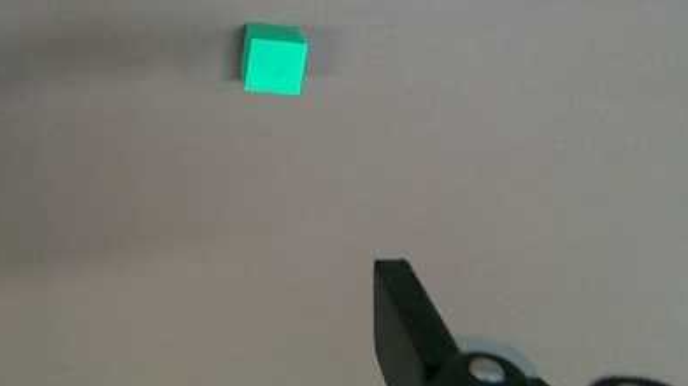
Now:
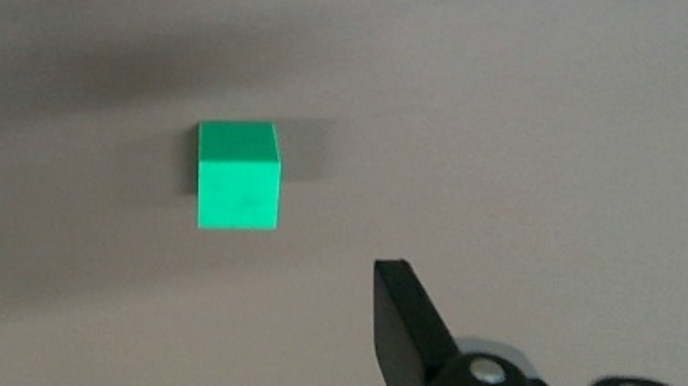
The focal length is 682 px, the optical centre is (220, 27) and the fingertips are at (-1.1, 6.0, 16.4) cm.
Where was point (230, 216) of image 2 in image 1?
[268, 82]
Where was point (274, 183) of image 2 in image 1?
[301, 59]
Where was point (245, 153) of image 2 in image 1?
[281, 38]
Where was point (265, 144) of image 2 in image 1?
[295, 36]
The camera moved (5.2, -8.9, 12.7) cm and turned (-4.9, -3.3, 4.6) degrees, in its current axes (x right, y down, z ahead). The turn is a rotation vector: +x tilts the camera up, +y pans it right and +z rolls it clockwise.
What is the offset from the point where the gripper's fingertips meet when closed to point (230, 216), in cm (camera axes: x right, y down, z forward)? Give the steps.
In image 1: (268, 82)
Lens distortion: small
Corrected for the turn = (268, 82) rotated by (4.9, 3.3, -4.6) degrees = (309, 18)
Disparity in y = 18 - 216 = -198 px
Pixels from centre = 18 - 27 = -9 px
Depth = (focal length * move down - pixels from centre * move ahead) / disparity = (682 * (-8.9) - (-9) * 12.7) / (-198) = (-6069.8 - (-114.3)) / (-198) = -5955.5 / (-198) = 30.1 cm
Right of the camera = (x - centre x) * depth / focal length = (230 - 220) * 30.1 / 682 = 0.4 cm
Down from the camera = (y - centre y) * depth / focal length = (216 - 27) * 30.1 / 682 = 8.3 cm
Offset = (right, down, depth) - fingertips = (0.4, 8.3, 30.1) - (-1.1, 6.0, 16.4) = (1.5, 2.3, 13.7) cm
Between the fingers? no
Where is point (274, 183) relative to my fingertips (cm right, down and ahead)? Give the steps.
In image 1: (301, 59)
Lens distortion: small
Corrected for the turn = (301, 59) rotated by (4.9, 3.3, -4.6) degrees = (341, -8)
Disparity in y = -8 - 183 = -191 px
Pixels from centre = -8 - 27 = -35 px
Depth = (focal length * move down - pixels from centre * move ahead) / disparity = (682 * (-8.9) - (-35) * 12.7) / (-191) = (-6069.8 - (-444.5)) / (-191) = -5625.3 / (-191) = 29.5 cm
Right of the camera = (x - centre x) * depth / focal length = (274 - 220) * 29.5 / 682 = 2.3 cm
Down from the camera = (y - centre y) * depth / focal length = (183 - 27) * 29.5 / 682 = 6.7 cm
Offset = (right, down, depth) - fingertips = (2.3, 6.7, 29.5) - (-1.1, 6.0, 16.4) = (3.4, 0.7, 13.1) cm
Between the fingers? no
